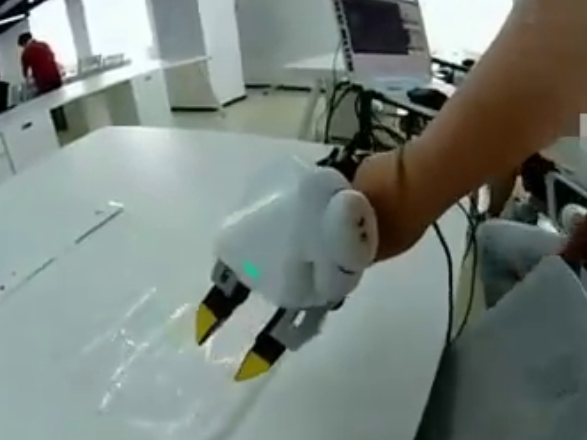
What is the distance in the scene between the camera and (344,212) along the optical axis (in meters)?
0.171

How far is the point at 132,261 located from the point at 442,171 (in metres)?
0.439

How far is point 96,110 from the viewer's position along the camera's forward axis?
286.5 centimetres

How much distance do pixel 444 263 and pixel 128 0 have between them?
553.2cm

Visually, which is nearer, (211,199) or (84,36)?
(211,199)

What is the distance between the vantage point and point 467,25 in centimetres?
351.7

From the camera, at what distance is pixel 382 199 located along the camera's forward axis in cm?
24.3

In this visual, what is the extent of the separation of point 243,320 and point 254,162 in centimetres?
46.9

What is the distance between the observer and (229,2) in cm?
411.5

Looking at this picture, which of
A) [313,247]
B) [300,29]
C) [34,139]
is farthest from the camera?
[300,29]

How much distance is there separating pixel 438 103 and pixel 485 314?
503 millimetres

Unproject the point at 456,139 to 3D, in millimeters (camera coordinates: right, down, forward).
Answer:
(108, -57, 229)

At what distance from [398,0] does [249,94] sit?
428.7 cm

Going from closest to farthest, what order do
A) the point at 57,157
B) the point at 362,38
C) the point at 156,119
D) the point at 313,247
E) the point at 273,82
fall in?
the point at 313,247 → the point at 362,38 → the point at 57,157 → the point at 156,119 → the point at 273,82

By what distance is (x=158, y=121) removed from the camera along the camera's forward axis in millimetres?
3159

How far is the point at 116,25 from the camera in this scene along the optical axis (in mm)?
4525

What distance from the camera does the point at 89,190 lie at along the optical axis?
2.437 ft

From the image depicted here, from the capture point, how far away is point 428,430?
302 mm

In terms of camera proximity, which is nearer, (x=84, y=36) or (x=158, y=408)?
(x=158, y=408)

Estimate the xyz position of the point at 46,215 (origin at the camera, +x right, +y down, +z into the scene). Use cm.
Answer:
(-49.8, -3.0, 65.4)

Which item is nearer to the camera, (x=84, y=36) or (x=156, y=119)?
(x=156, y=119)

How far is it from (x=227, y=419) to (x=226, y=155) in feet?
2.158

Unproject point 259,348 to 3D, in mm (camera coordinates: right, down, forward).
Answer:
(-25, 98, 275)
